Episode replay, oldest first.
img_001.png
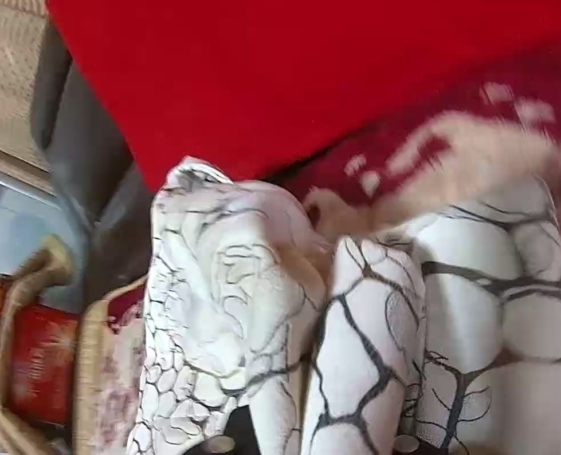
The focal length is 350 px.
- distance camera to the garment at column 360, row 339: 8.1 cm
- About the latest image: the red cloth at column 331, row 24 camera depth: 23.9 cm
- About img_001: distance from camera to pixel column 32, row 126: 70.8 cm
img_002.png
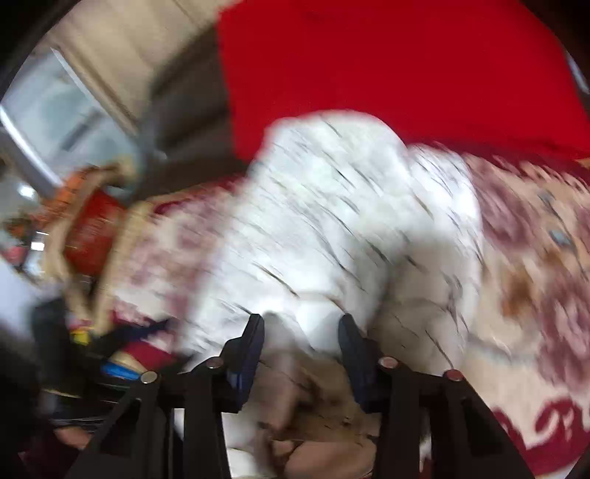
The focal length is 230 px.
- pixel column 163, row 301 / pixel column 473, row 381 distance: 45.2 cm
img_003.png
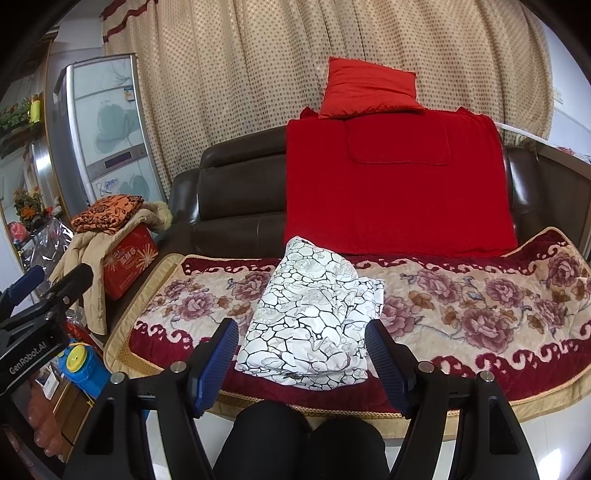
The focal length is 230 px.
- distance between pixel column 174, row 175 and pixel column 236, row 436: 136.9 cm
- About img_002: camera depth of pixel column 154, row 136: 64.1 cm
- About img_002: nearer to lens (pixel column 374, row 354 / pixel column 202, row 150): pixel column 374, row 354
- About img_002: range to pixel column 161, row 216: 59.7 cm
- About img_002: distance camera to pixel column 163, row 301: 35.6 cm
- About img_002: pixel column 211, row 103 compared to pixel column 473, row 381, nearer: pixel column 473, row 381
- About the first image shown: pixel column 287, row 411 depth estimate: 7.6 cm
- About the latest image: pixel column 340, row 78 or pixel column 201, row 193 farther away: pixel column 201, row 193
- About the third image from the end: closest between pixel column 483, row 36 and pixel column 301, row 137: pixel column 483, row 36
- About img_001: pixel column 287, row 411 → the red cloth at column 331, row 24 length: 26.3 cm
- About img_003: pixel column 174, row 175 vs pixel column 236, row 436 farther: pixel column 174, row 175
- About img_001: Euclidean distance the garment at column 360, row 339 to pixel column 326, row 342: 0.9 cm
